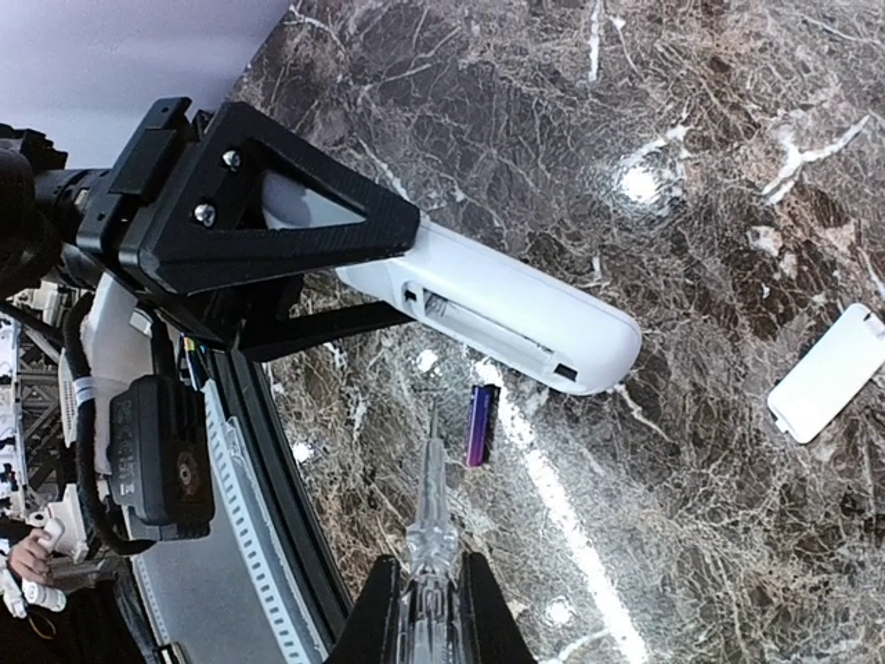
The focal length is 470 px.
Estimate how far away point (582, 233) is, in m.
0.222
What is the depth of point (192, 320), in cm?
16.1
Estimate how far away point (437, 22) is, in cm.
29.0
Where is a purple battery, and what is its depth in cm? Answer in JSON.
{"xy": [484, 394], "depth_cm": 24.3}
